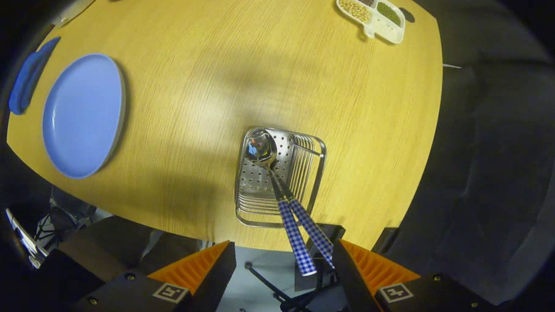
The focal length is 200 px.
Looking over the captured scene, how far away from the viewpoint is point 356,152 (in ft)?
0.988

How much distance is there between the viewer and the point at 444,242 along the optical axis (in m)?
0.468

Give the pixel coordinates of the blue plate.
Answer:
(83, 115)

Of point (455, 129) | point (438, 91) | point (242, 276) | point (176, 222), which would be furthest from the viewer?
point (242, 276)

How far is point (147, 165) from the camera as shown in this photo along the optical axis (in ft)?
0.798

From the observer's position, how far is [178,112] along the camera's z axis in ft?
0.789

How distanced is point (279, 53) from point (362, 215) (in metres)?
0.341

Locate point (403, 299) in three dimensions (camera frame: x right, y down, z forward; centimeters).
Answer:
(5.3, 6.9, 4.9)

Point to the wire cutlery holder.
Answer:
(280, 177)

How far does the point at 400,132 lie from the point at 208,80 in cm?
32.7

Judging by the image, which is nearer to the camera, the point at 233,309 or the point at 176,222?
the point at 176,222

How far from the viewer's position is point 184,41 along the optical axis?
220 mm

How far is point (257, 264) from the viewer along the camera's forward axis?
106.0 cm

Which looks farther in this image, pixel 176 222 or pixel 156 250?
pixel 156 250

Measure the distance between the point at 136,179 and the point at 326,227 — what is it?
32.0 centimetres

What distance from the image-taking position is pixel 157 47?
0.696 ft

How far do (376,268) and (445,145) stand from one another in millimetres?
545

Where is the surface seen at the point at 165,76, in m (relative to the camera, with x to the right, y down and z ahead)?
(-0.156, -0.129, 0.226)

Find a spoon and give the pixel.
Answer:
(261, 148)

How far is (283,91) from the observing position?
0.261 m
